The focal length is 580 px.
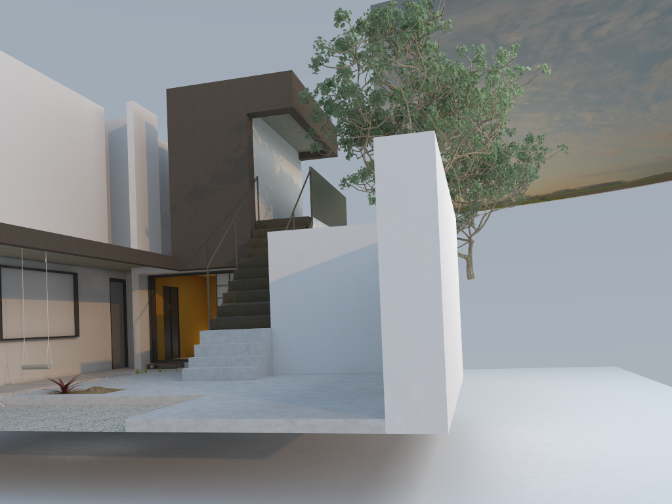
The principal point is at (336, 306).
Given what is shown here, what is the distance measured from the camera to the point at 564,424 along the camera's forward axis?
7.96 meters

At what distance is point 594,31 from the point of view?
63.9ft

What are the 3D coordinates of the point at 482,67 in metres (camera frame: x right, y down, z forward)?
(2.30, -3.75, 9.10)

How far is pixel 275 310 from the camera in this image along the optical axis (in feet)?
29.8

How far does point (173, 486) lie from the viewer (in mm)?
5643

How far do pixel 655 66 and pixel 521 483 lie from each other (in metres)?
17.9

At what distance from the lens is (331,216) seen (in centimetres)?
1321

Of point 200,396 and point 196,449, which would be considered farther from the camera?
point 196,449

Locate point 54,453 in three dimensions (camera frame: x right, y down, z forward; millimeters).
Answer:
(-3626, 1883, 7454)

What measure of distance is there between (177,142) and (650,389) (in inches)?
416

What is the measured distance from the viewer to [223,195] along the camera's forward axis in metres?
11.6

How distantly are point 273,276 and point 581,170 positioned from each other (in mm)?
14803

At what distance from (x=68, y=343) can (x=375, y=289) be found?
653 centimetres

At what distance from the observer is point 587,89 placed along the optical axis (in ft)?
64.4

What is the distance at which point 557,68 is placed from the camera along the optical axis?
798 inches

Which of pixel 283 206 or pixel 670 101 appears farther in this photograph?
pixel 670 101

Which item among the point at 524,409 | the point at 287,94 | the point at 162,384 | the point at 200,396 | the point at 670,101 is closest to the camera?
the point at 200,396

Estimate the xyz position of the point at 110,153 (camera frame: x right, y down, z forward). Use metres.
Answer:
(-5.28, -3.58, 13.57)

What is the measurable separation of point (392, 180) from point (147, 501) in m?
3.54

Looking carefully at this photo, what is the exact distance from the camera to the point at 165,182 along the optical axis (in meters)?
15.3

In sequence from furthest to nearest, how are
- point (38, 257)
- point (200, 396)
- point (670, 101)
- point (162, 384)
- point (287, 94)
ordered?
point (670, 101), point (287, 94), point (38, 257), point (162, 384), point (200, 396)

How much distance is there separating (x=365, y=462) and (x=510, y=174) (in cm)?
1134

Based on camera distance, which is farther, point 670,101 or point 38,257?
point 670,101
